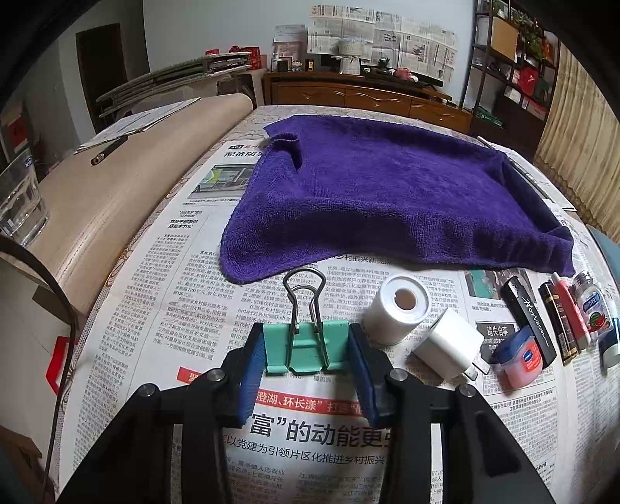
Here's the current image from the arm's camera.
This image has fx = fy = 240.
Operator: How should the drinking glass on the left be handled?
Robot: Grip it gently around its sides and keep it upright, since it could break or spill.
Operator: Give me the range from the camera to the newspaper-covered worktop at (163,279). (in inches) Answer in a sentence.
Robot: From where the picture was taken, the newspaper-covered worktop at (163,279) is about 5.9 inches away.
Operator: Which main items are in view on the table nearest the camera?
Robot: Towel, binder clip, white roll, white plug adapter, small bottles and tubes, newspapers
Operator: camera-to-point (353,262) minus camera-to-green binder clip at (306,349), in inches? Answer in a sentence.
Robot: The distance from the camera to point (353,262) minus the distance to the green binder clip at (306,349) comes out to 1.8 inches.
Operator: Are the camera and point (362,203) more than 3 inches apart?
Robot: Yes.
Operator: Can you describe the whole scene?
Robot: A gripper reaches over a table spread with printed newspapers, where a cloth and an assortment of small objects are laid out. A padded beige surface with a drinking glass is to the left. Behind the table are a wooden cabinet, a shelf unit and a beige curtain.
